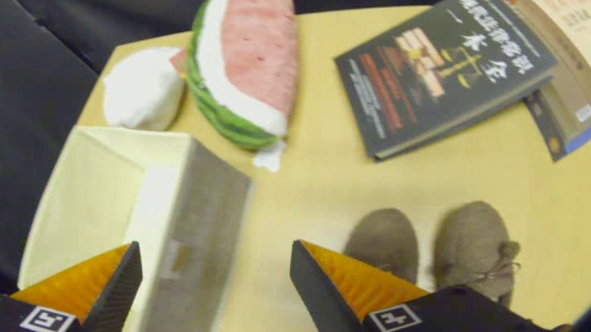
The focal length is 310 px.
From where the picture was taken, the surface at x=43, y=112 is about 72.6 centimeters away.
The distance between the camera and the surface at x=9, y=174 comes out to 67.6 centimeters.
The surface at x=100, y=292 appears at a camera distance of 8.7 centimeters.
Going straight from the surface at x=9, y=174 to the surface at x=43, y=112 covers 27.8 centimeters.
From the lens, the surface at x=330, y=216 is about 37.7 centimeters away.
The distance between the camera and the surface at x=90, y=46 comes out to 71.9 centimeters.
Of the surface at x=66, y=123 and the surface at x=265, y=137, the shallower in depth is the surface at x=265, y=137.
